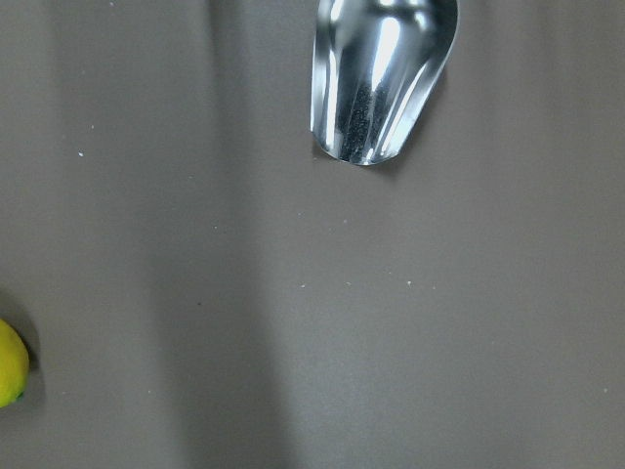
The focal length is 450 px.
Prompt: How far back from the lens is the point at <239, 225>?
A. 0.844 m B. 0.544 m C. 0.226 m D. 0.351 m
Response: D

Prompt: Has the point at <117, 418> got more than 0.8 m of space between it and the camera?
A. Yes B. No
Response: B

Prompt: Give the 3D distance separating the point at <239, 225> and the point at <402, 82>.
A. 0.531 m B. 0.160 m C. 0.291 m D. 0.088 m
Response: B

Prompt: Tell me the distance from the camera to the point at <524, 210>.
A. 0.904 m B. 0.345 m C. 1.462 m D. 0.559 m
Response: B

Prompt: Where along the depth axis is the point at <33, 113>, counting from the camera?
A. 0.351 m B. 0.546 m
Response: A

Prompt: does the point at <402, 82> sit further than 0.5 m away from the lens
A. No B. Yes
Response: A

